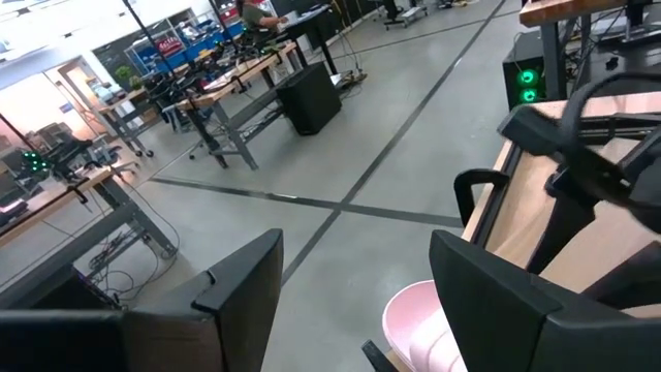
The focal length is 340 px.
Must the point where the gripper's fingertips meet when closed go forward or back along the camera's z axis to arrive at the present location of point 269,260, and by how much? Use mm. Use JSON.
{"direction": "back", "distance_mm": 24}

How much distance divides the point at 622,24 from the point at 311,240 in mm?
2587

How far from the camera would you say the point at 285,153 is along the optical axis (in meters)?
3.44

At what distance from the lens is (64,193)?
1.99 m

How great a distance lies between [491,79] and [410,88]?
2.639 feet

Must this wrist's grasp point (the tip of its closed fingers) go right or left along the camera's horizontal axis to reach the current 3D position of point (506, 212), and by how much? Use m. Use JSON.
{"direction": "right", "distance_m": 0.293}

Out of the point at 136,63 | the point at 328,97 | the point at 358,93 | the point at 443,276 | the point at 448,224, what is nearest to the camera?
the point at 443,276

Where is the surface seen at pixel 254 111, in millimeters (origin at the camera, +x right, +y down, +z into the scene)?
(-784, -781, 3364)

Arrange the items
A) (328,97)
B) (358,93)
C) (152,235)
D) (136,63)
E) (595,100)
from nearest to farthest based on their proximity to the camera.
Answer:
(595,100) → (152,235) → (328,97) → (358,93) → (136,63)

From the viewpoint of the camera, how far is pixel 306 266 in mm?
1980

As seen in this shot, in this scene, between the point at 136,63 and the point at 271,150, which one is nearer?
the point at 271,150

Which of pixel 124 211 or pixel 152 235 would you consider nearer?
pixel 124 211

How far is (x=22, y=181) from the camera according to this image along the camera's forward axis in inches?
88.66

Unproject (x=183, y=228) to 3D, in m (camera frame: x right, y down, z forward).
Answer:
(-1.319, 0.354, 2.949)

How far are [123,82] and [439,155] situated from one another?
438.2 centimetres

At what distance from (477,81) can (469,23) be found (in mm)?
1986

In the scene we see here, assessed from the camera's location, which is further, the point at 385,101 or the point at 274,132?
the point at 274,132

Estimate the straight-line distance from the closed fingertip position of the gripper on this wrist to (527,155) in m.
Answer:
0.68

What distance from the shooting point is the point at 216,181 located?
353.6 cm

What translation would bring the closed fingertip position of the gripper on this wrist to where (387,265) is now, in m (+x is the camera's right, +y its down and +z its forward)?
(0.278, 0.378, 1.638)

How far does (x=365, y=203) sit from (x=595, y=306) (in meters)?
2.20

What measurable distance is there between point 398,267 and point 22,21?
16.476ft

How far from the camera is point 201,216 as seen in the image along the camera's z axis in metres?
3.00

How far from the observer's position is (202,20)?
14.079 ft

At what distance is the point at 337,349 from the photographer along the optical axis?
1.47 m

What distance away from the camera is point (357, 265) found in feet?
5.99

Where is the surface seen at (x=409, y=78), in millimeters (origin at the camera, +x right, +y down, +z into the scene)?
(857, -1233, 3719)
